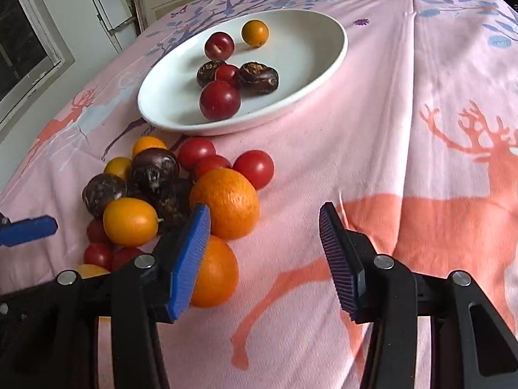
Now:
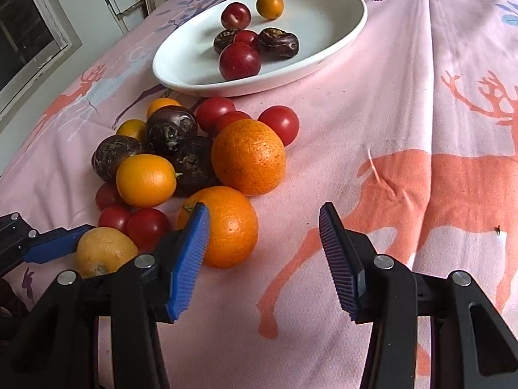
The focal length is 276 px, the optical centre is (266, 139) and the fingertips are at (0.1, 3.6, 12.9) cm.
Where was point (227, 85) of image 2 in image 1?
[206, 126]
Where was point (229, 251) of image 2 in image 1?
[207, 288]
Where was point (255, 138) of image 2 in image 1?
[228, 190]
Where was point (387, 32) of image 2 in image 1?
[369, 61]
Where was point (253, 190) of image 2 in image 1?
[228, 237]
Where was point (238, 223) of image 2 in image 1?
[216, 263]
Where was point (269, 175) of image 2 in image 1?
[243, 224]
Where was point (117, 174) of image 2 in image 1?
[104, 214]
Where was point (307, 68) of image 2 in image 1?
[284, 108]
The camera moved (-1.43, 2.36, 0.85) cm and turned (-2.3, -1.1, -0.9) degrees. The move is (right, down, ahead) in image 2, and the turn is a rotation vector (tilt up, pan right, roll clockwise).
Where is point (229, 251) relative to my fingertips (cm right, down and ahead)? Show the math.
Same point in image 1: (207, 288)
Lens distortion: too large to triangulate
Depth by eye: about 12.6 cm
Right of the camera: about -1.8 cm
Down from the camera: about 5.4 cm
Offset = (right, down, depth) - fingertips = (-1.8, 5.4, 12.6) - (0.1, 3.6, 12.9) = (-1.9, 1.8, -0.3) cm
If I closed now, would that point be between the fingertips? maybe
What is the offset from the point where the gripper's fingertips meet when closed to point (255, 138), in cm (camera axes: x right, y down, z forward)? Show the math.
Same point in image 1: (228, 190)
Lens distortion: small
Corrected for the turn = (228, 190) rotated by (2.3, 1.1, 0.9) degrees = (233, 178)
Parallax in y = 178 - 138 = 40 px
Pixels from centre = 178 - 139 = 39 px
Depth = (focal length * move down - pixels from centre * move ahead) / parallax = (276 * 2.36 - 39 * 0.85) / 40 = (651.36 - 33.15) / 40 = 618.21 / 40 = 15.5 cm
Right of the camera = (x - centre x) * depth / focal length = (255 - 266) * 15.5 / 276 = -0.6 cm
Down from the camera = (y - centre y) * depth / focal length = (138 - 139) * 15.5 / 276 = -0.1 cm
Offset = (right, down, depth) - fingertips = (-0.6, -0.1, 15.5) - (0.1, 3.6, 12.9) = (-0.7, -3.7, 2.6) cm
If I closed now, would that point be between the fingertips? no
